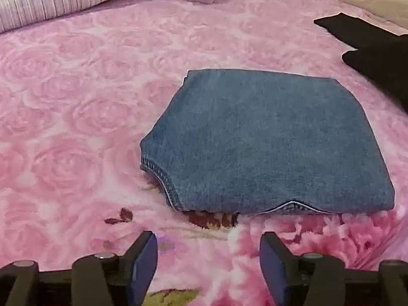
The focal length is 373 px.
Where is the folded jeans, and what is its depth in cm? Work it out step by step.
Location: (263, 144)
Endpoints: (141, 142), (377, 142)
Apparent span = 377 - 141 = 236 px
Physical span ≈ 28.5 cm
Depth = focal length · physical span / apparent span = 373 · 28.5 / 236 = 45.0 cm
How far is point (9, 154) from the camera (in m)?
0.46
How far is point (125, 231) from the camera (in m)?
0.37
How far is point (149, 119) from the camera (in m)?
0.53
